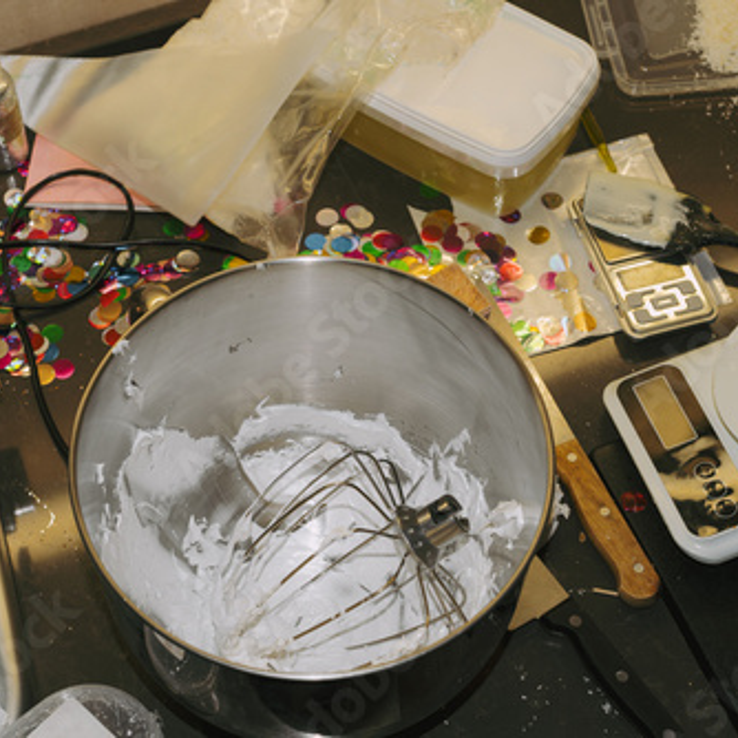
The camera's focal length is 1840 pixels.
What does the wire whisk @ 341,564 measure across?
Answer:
11 cm
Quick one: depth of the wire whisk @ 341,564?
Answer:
92 cm
